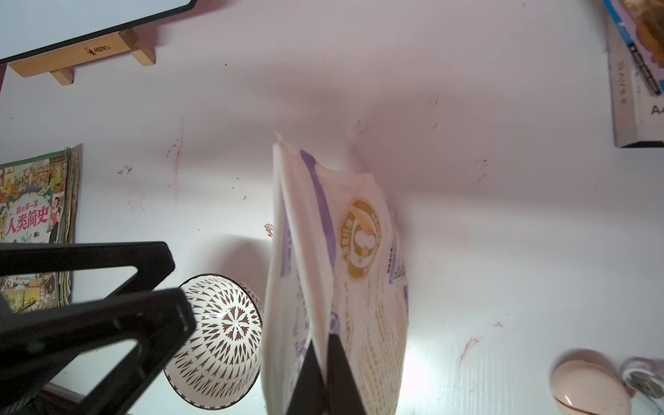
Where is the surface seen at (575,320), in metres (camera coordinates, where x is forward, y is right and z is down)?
(0.245, 0.217, 0.093)

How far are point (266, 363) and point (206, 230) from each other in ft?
0.879

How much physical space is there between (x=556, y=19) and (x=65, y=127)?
65.6 cm

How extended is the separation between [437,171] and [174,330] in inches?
10.40

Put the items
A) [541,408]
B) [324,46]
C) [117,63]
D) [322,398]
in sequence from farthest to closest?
[117,63]
[324,46]
[541,408]
[322,398]

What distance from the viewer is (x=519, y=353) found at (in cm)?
25.0

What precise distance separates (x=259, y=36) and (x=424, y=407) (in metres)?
0.437

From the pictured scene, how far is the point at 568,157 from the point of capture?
0.258 meters

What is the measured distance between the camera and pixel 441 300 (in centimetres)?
26.6

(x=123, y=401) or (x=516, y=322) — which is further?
(x=516, y=322)

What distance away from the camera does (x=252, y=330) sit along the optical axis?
11.12 inches

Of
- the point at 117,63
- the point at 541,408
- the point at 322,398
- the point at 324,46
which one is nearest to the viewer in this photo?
the point at 322,398

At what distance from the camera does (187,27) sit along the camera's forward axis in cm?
35.9

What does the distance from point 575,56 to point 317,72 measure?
26.4cm

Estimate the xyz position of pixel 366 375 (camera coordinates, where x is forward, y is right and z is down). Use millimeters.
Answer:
(130, 17, 76)

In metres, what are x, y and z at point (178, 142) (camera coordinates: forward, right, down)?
(0.343, -0.207, -0.082)

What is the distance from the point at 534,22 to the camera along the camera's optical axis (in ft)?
0.904

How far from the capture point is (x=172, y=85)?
0.354 metres

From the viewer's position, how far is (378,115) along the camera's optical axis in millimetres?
296

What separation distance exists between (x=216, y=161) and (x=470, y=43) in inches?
12.64

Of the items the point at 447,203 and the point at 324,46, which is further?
the point at 324,46

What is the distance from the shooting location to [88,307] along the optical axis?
0.211ft

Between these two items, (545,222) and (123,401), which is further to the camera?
(545,222)
